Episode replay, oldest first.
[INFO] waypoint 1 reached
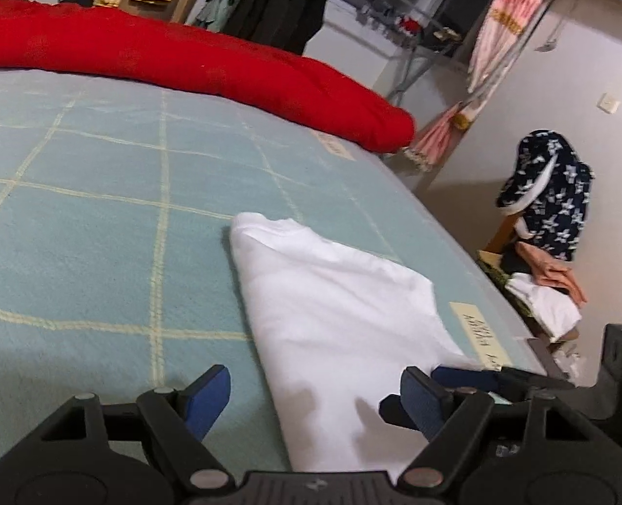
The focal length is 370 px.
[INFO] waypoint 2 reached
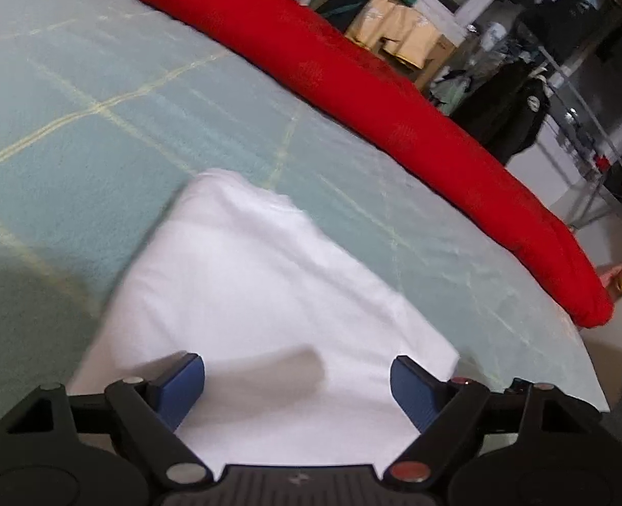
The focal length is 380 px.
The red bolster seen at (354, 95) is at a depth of six hundred three millimetres.
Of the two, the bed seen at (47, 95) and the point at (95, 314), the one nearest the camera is the point at (95, 314).
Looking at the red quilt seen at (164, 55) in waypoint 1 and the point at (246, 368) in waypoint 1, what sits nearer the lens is the point at (246, 368) in waypoint 1.
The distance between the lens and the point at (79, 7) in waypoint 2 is three hundred sixty-eight millimetres.
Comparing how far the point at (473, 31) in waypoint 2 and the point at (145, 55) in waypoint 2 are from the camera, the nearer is the point at (145, 55) in waypoint 2.
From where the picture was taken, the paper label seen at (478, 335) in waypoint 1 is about four hundred forty-five millimetres away.
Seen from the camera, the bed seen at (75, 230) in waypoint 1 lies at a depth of two hundred fifty-four millimetres.
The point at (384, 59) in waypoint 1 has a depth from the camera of two thousand three hundred ninety-five millimetres.
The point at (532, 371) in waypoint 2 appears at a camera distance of four hundred fifty-one millimetres.
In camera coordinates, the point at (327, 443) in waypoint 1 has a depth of two hundred seven millimetres.
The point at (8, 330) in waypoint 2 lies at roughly one hundred twenty millimetres from the camera.
